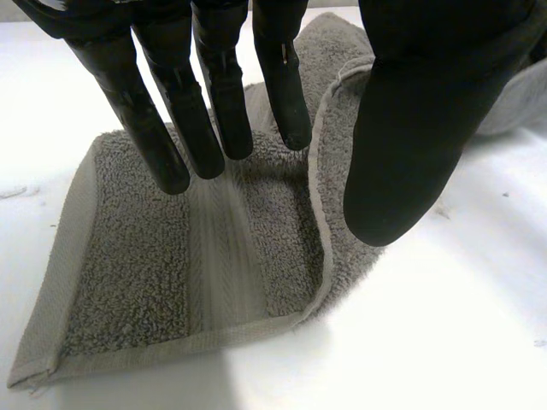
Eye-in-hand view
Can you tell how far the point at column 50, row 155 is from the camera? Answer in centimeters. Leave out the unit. 25.5
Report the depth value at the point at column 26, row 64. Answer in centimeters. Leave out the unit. 41.9
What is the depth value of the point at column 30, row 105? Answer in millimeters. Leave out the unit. 324
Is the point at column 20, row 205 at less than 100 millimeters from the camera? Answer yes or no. No.
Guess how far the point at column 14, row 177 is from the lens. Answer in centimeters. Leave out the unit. 23.2
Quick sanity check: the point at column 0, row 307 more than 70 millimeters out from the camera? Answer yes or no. Yes.
